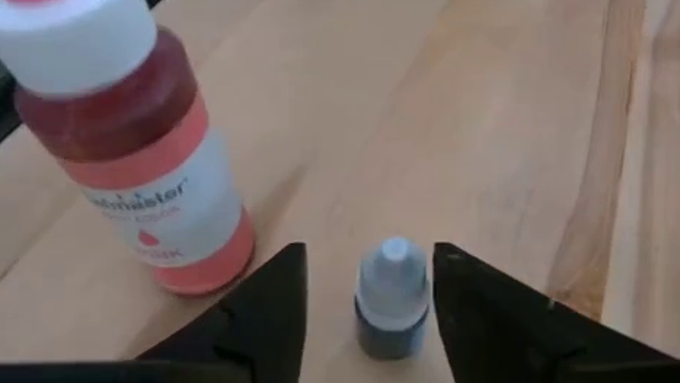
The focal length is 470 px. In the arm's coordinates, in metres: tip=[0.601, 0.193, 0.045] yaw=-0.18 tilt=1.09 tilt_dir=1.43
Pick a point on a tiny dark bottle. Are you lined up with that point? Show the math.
Tiny dark bottle: pixel (390, 299)
Where the gripper would land if lowered straight down: (375, 259)
Error right in the picture ≈ 0.003 m
Error up in the picture ≈ -0.010 m
Picture right, in the arm's axes = (cos(yaw), sin(yaw)) = (cos(-0.18), sin(-0.18)) = (0.984, -0.179)
Picture up, in the arm's axes = (-sin(yaw), cos(yaw)) = (0.179, 0.984)
Move = error right · picture right + error up · picture up = 0.003 · (0.984, -0.179) + (-0.010) · (0.179, 0.984) = (0.001, -0.010) m
Target = tip + move = (0.601, 0.193) + (0.001, -0.010) = (0.602, 0.183) m
Length of the move = √(0.001² + (-0.010)²) = 0.010 m
Lined up (within 0.02 m)? 0.010 < 0.02, so yes
